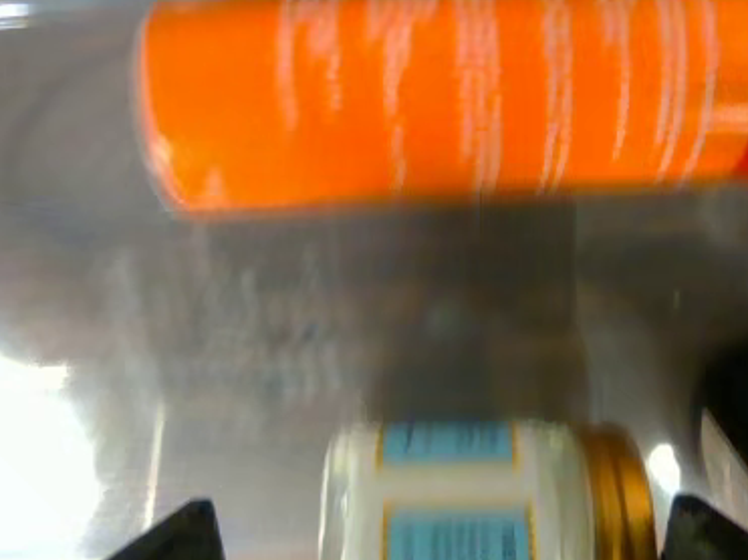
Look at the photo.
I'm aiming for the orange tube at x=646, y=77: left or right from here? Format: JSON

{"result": "right"}

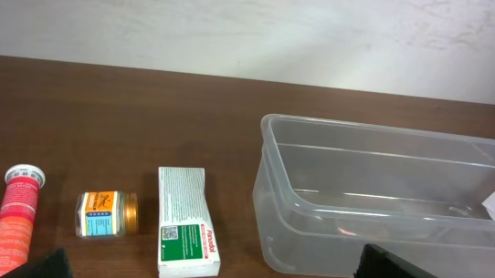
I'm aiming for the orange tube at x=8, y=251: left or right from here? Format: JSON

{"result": "left"}

